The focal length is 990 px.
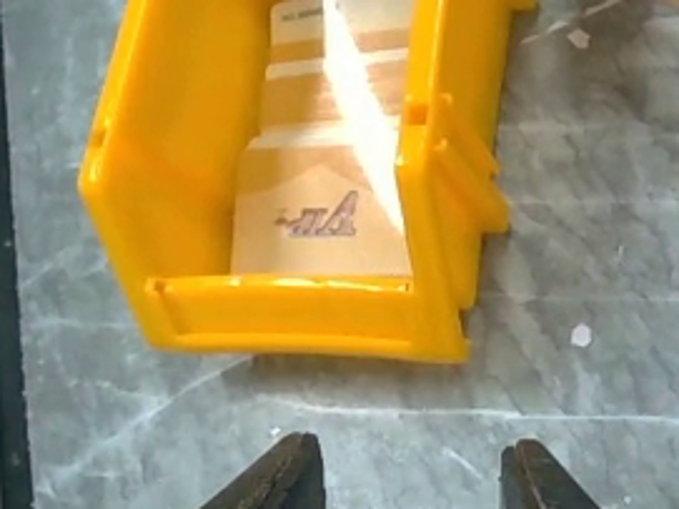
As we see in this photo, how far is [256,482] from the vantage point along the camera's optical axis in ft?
0.41

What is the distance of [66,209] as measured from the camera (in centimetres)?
44.0

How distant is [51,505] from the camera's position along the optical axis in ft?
1.26

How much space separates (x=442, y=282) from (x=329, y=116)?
10.5 cm

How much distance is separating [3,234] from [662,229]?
28.9cm

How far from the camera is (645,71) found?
0.34 m

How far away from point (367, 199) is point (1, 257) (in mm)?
188

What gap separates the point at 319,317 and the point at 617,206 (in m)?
0.11

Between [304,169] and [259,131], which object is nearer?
[304,169]

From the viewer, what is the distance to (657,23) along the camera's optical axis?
0.34 metres

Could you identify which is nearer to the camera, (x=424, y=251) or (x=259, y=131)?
(x=424, y=251)

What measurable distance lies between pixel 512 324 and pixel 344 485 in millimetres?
79

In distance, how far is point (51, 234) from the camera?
0.44 metres

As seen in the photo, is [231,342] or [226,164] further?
[226,164]

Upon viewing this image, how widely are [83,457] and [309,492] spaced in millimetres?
257

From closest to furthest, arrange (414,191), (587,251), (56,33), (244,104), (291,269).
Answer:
(414,191)
(587,251)
(291,269)
(244,104)
(56,33)

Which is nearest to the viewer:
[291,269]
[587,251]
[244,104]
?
[587,251]

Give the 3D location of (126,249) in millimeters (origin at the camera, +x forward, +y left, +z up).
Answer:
(334, 69, 1)

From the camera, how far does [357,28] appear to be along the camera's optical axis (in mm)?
379

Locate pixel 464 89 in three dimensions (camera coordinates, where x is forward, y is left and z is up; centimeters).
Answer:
(31.1, -4.0, 5.1)

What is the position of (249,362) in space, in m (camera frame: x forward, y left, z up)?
(0.368, 0.033, -0.040)

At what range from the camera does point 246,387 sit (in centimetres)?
36.5

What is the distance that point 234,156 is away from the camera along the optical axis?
37.9 cm
